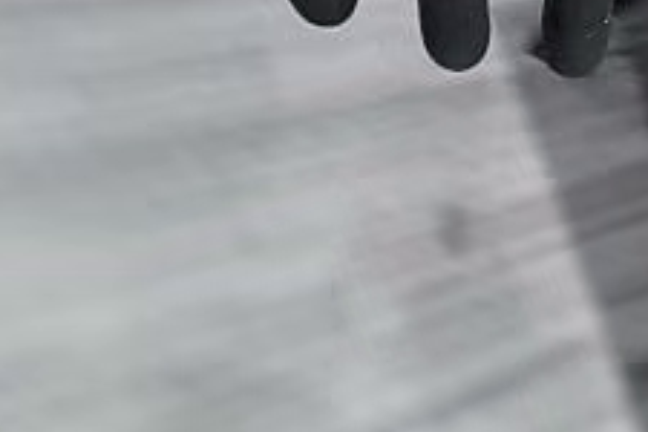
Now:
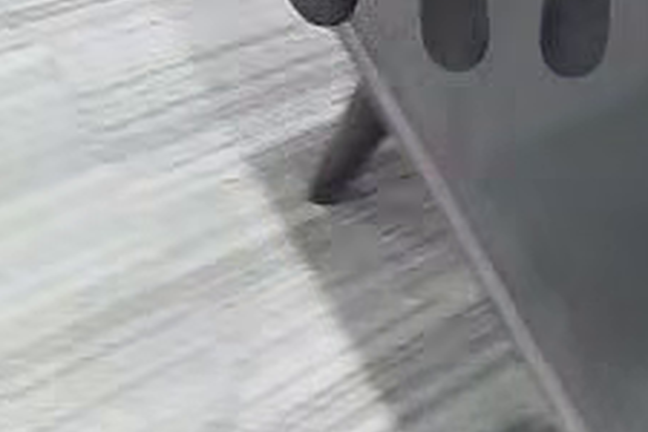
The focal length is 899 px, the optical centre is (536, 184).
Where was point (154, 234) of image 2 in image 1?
hidden
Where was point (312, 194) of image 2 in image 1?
hidden
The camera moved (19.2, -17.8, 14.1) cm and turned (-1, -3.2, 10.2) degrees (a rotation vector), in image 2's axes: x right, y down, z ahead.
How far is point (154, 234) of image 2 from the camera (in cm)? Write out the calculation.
Match in image 1: hidden, so can't triangulate
Estimated depth: about 59.7 cm
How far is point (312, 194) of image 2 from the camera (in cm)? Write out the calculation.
Match in image 1: hidden, so can't triangulate
Estimated depth: about 64.5 cm
